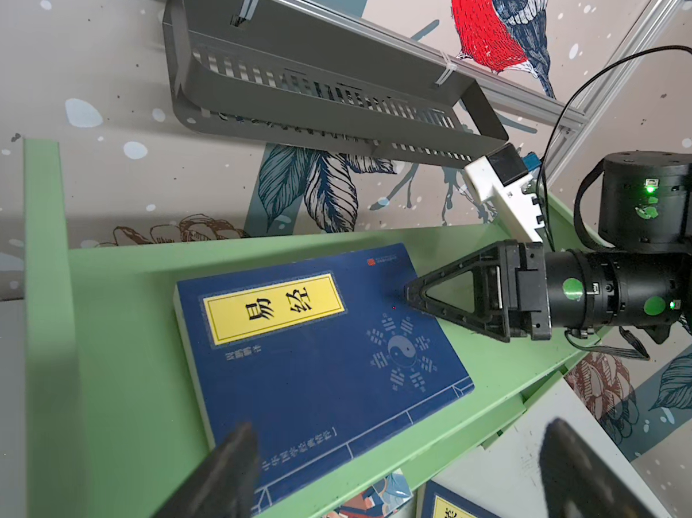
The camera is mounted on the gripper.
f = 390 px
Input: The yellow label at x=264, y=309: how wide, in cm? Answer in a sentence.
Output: It measures about 3.0cm.
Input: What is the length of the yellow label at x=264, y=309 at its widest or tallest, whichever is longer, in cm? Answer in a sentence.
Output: It comes to about 8.8cm.
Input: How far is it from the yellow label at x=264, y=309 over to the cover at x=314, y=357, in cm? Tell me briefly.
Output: About 4.5cm apart.
